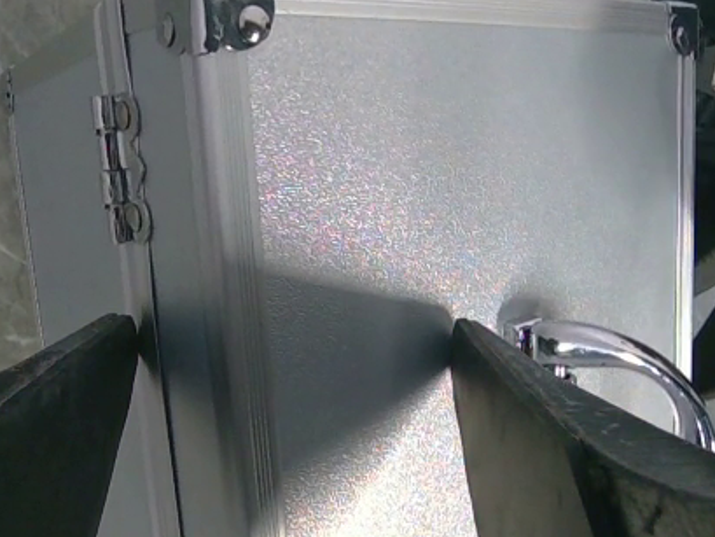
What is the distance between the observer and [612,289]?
18.2cm

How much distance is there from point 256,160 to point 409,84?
0.038 metres

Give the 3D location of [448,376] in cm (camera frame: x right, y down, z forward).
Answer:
(2.0, 2.4, 15.4)

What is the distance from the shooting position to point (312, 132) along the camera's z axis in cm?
12.6

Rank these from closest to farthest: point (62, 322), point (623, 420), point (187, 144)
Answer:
1. point (623, 420)
2. point (187, 144)
3. point (62, 322)

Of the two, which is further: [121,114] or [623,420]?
[121,114]

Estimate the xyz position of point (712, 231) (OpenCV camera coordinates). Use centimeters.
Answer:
(10.9, -1.1, 21.7)

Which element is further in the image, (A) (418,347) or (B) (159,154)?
(A) (418,347)

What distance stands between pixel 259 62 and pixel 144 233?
4.3cm

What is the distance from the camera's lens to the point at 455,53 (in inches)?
5.66

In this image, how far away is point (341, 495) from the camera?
0.461 feet

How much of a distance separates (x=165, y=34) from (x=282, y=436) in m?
0.076

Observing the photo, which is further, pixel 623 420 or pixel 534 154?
pixel 534 154

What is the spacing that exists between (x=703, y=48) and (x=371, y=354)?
0.481 meters

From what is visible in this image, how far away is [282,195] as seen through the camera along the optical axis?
12.4 centimetres

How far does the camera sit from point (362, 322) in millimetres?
138

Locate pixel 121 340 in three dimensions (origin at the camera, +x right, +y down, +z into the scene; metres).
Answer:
(-0.049, 0.015, 0.139)

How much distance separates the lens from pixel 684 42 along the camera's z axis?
0.189 m

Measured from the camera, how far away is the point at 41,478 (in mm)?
104

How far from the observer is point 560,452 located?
0.091 m

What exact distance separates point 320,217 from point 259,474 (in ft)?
0.163

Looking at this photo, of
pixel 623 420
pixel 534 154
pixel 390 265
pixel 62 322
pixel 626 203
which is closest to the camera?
pixel 623 420

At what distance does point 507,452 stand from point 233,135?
71 millimetres
